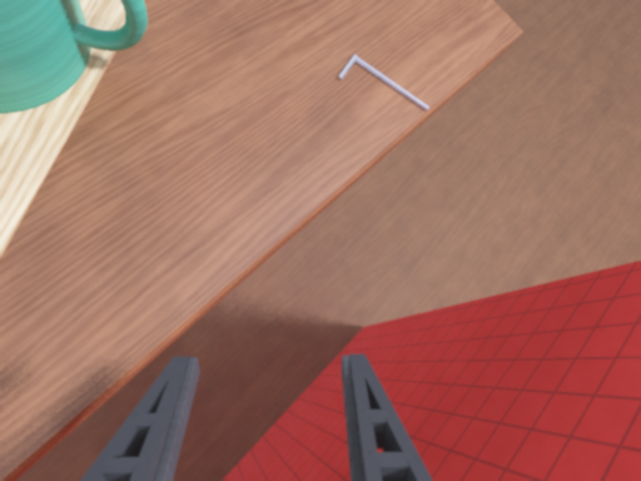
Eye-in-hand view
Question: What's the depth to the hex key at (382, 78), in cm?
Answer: ~29.0 cm.

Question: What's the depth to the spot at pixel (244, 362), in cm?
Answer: ~102.6 cm.

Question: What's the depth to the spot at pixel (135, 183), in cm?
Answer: ~22.9 cm.

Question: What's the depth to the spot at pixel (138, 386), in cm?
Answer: ~95.3 cm.

